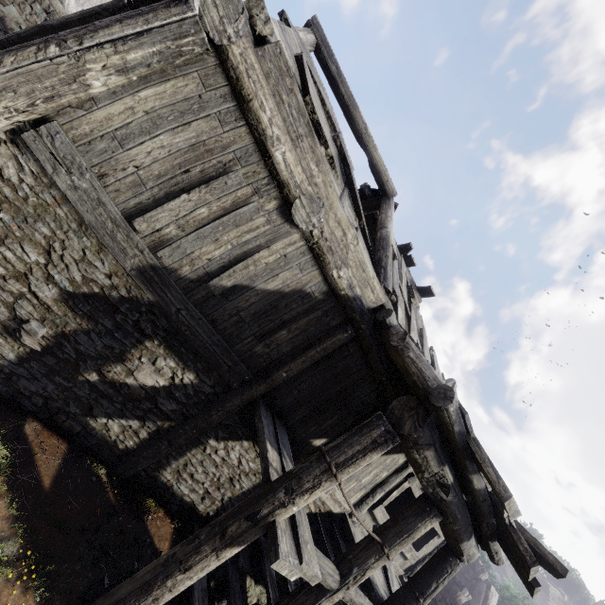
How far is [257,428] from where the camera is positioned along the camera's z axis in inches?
193

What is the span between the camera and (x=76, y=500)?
4.40 metres

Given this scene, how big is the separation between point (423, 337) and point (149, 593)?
7.45 m

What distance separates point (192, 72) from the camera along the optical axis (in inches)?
147

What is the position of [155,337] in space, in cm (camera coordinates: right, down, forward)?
(-226, 53, 465)

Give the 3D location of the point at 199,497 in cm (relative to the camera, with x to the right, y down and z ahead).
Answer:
(-204, 388, 601)

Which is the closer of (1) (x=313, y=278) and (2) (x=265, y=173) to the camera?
(2) (x=265, y=173)

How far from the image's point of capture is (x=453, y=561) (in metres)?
5.95

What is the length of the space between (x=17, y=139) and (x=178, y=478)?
18.7 ft

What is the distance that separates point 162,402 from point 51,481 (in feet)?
5.43

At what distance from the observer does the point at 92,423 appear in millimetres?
4820

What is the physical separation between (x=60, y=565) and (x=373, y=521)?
740 cm

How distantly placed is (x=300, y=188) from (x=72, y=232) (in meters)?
3.07

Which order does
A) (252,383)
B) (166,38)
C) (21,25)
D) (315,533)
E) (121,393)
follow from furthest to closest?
(21,25)
(315,533)
(252,383)
(121,393)
(166,38)

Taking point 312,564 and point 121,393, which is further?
point 121,393

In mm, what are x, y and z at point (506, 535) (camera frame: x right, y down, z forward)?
(3223, 3686, 4785)

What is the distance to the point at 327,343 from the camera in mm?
5617

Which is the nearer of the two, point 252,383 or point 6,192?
point 6,192

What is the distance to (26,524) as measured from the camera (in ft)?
12.0

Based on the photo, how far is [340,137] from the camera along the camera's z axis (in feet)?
17.9

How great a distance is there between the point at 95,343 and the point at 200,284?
5.61ft

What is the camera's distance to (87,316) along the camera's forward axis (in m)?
4.22

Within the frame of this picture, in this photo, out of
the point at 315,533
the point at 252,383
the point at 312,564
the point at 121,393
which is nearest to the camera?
the point at 312,564
